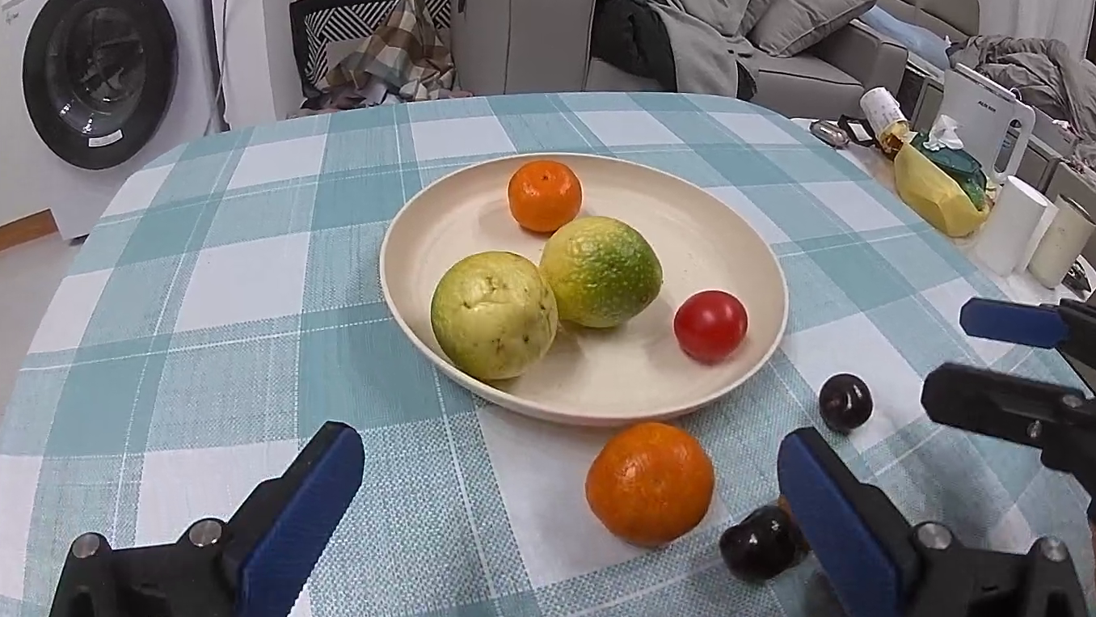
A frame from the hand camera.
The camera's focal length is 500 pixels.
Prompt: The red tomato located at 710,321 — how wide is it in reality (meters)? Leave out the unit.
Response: 0.032

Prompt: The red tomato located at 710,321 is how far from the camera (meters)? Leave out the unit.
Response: 0.204

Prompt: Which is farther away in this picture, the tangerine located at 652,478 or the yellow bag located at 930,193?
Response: yellow bag

